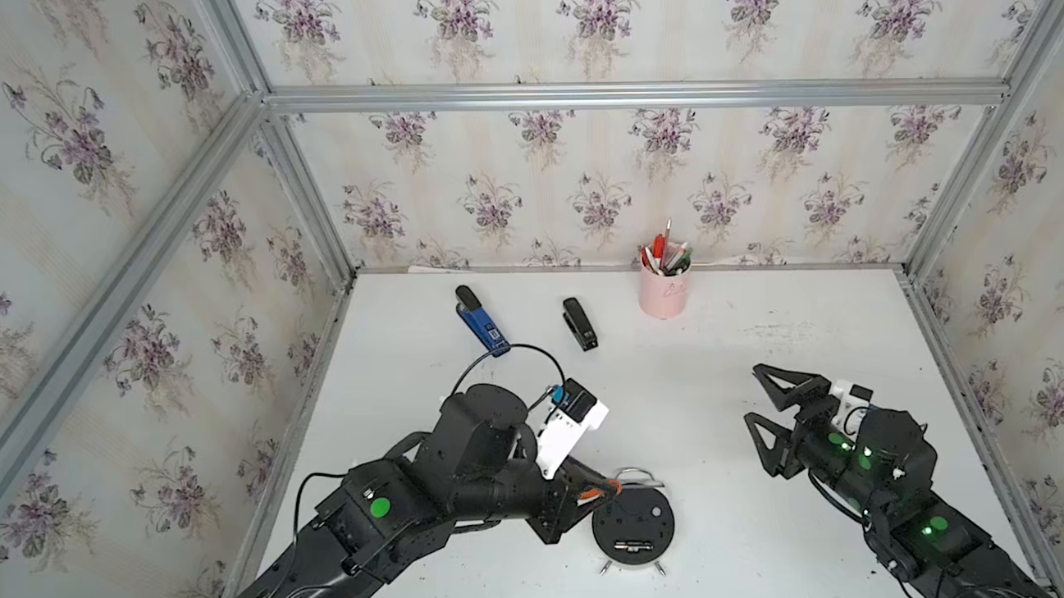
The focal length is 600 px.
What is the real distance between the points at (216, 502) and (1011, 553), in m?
1.16
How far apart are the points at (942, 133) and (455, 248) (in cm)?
93.1
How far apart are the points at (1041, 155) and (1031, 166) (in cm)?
2.5
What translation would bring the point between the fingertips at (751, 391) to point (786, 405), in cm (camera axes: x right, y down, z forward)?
1.9, 0.6, -8.9
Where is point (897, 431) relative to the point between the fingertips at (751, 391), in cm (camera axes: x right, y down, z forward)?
9.8, 1.8, -18.3
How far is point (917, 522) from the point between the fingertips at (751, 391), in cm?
24.0
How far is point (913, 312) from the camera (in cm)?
119.1
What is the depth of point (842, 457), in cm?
64.7
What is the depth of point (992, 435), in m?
1.05
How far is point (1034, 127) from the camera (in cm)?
94.9
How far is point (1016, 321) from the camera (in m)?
1.00
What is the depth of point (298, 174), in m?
1.05
